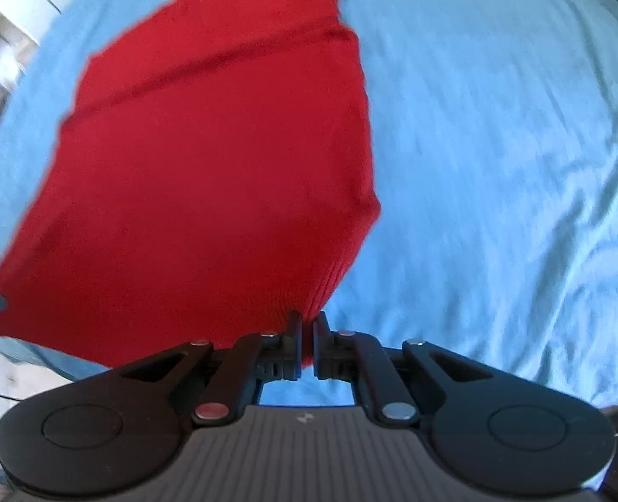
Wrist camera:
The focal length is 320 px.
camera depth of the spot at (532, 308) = 188 mm
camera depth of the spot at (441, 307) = 204 mm
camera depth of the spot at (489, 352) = 188 mm
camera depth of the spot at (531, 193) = 207 mm
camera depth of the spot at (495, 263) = 202 mm
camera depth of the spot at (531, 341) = 183 mm
